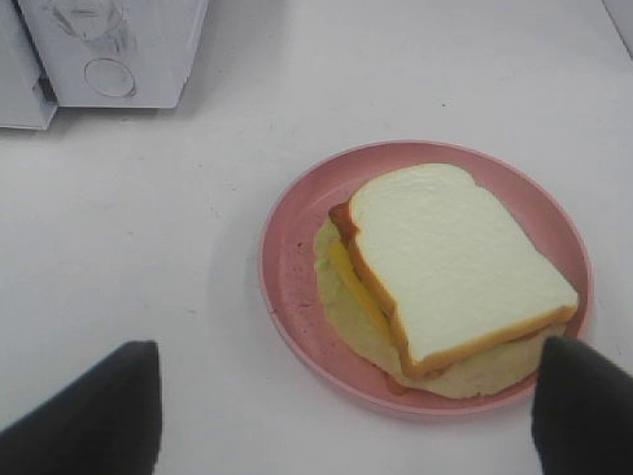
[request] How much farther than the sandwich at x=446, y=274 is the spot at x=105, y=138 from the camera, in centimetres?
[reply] 15.1 centimeters.
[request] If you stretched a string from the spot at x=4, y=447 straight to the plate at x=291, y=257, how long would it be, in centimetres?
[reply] 35.2 centimeters.
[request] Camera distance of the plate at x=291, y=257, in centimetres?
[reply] 43.5 centimeters.
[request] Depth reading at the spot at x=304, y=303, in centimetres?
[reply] 41.4 centimeters.
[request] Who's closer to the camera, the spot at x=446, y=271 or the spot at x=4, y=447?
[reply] The spot at x=4, y=447.
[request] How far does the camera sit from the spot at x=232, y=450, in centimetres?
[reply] 36.0 centimeters.
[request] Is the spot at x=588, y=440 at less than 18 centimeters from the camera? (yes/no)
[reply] Yes.
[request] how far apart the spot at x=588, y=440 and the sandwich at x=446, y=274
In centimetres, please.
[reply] 27.4 centimeters.
